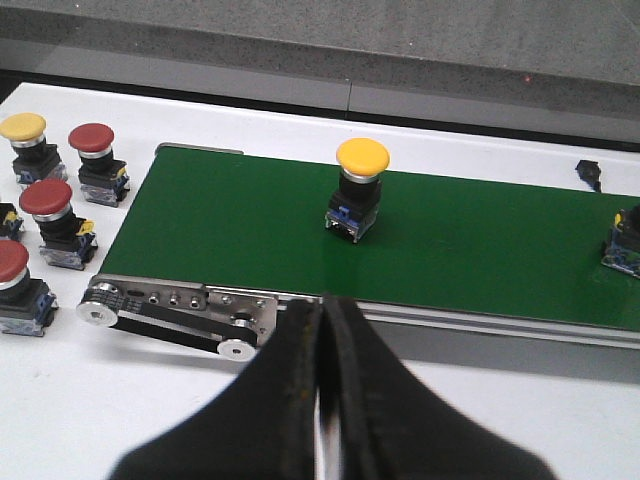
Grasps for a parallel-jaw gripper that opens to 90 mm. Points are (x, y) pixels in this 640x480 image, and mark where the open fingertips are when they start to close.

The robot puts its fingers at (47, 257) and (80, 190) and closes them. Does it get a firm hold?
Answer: Yes

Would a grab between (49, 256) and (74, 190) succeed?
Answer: Yes

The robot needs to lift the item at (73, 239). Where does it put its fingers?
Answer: [[32, 251], [82, 195]]

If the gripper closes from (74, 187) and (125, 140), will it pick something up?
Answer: Yes

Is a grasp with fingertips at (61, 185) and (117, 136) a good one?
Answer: Yes

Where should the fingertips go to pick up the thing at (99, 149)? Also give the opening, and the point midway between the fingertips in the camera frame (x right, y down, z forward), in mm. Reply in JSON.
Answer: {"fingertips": [[63, 169], [132, 155]], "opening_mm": 59, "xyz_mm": [-206, -51, 457]}

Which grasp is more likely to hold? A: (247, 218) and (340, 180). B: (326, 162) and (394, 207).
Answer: B

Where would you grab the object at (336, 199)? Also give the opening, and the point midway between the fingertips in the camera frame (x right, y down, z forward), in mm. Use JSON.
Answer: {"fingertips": [[317, 178], [397, 192]], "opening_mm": 59, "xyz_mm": [27, -24, 357]}

